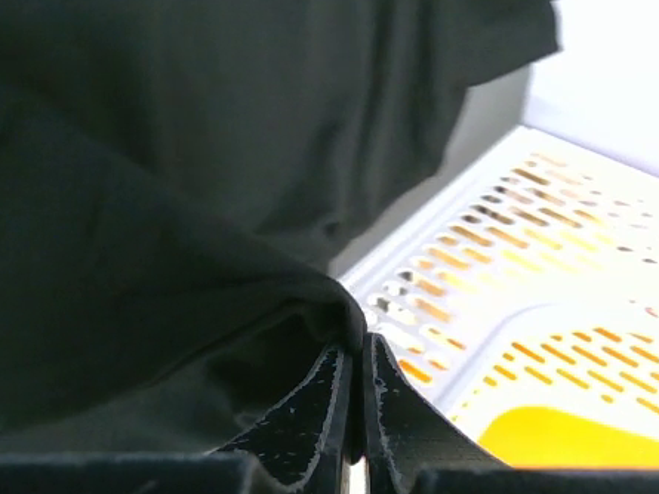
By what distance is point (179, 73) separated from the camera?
0.172 m

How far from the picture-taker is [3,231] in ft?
0.549

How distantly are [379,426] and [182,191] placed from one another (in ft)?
0.420

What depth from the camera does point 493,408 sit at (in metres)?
0.337

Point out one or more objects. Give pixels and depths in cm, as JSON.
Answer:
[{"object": "black tee", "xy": [122, 129], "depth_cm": 16.7}]

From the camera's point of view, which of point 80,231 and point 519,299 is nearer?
point 80,231

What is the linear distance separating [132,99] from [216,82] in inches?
1.14

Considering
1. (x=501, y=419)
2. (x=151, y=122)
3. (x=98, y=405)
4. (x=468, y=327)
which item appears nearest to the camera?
(x=151, y=122)

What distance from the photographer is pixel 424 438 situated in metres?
0.080

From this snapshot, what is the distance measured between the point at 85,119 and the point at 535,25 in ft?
0.729

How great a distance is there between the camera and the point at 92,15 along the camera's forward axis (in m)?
0.147

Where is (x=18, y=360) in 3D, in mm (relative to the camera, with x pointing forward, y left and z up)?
(185, 96, -35)

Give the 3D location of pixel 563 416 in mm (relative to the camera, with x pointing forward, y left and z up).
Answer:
(335, -141, -102)

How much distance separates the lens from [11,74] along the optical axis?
141mm

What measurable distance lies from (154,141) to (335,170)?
8.1 centimetres

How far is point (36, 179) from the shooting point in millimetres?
165

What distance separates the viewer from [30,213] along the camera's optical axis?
0.168 meters

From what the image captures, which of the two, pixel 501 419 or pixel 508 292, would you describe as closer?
pixel 508 292
